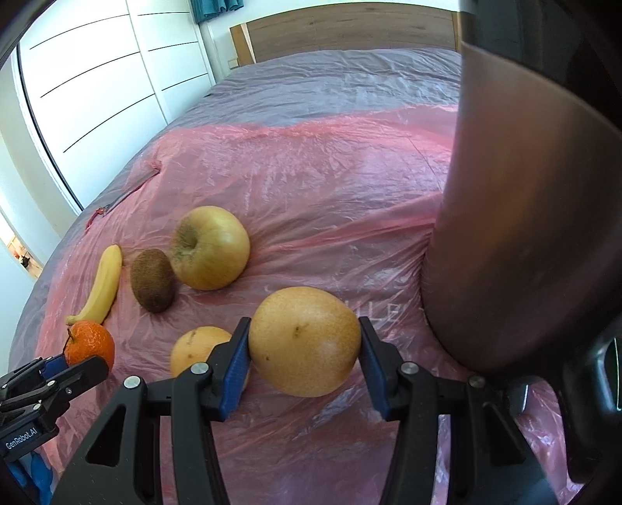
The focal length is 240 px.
(1) What's the camera's distance to the surface at (121, 367)?
Solution: It's about 143 mm away.
(2) Out of the surface at (495, 189) and the surface at (117, 276), which one is the farther away?
Solution: The more distant is the surface at (117, 276).
(3) Which is further into the scene, the surface at (213, 219) or the surface at (379, 104)?
Solution: The more distant is the surface at (379, 104).
(4) Is the surface at (481, 258) in front of the surface at (272, 68), as seen from the camera? Answer yes or no.
Solution: Yes.
(5) How far is the surface at (121, 367) located from the surface at (213, 219)?
Solution: Roughly 151 mm.
